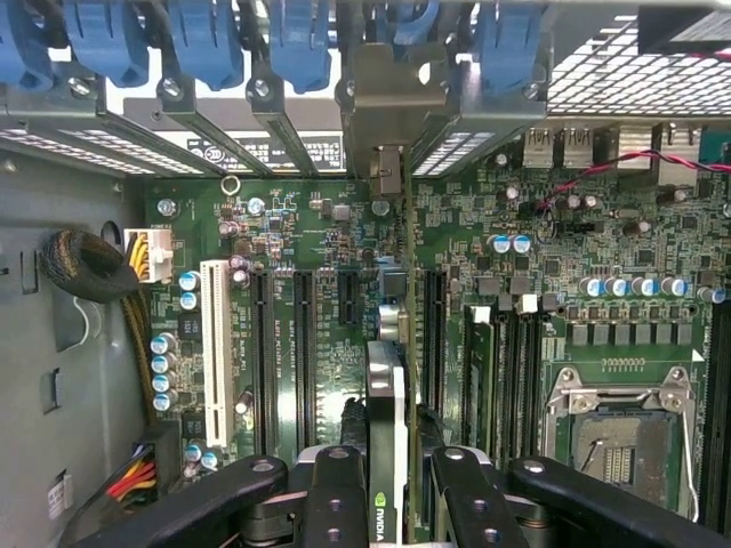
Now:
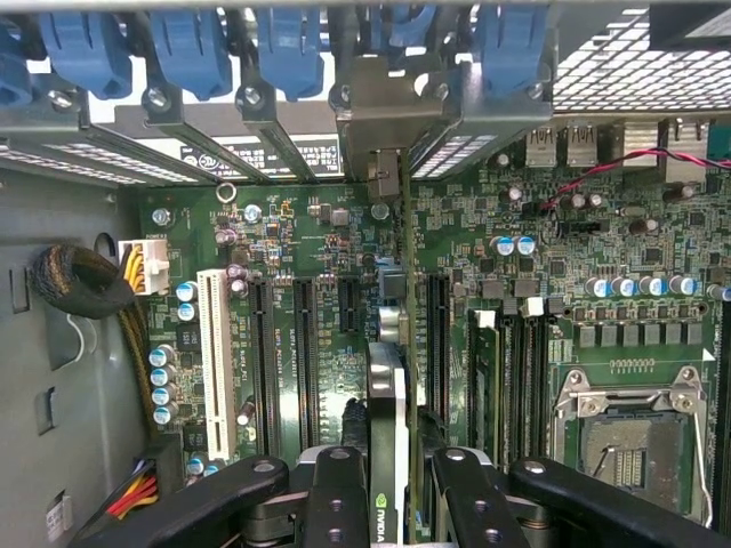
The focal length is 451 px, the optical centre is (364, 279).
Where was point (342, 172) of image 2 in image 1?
[344, 169]
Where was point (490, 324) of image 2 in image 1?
[485, 320]
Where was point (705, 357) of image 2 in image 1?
[694, 358]
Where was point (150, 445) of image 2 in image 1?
[149, 431]
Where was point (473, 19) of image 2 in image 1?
[473, 22]
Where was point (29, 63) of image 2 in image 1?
[50, 51]
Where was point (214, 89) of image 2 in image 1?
[226, 80]
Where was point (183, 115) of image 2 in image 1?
[195, 105]
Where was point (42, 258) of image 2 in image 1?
[52, 242]
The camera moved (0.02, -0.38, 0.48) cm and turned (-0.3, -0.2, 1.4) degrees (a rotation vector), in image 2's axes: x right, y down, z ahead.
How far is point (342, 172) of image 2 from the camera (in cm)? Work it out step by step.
Same point in image 1: (344, 169)
Lens distortion: small
Corrected for the turn = (344, 169) rotated by (0.3, 0.2, -1.4) degrees = (343, 167)
Shift in y = 167 − 172 = -5 px, too small to triangulate
Estimated depth ≈ 19.4 cm
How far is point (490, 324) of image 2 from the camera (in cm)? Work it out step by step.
Same point in image 1: (485, 320)
Lens distortion: small
Corrected for the turn = (485, 320) rotated by (0.3, 0.2, -1.4) degrees = (488, 315)
Shift in y = 315 − 324 = -9 px, too small to triangulate
Estimated depth ≈ 19.4 cm
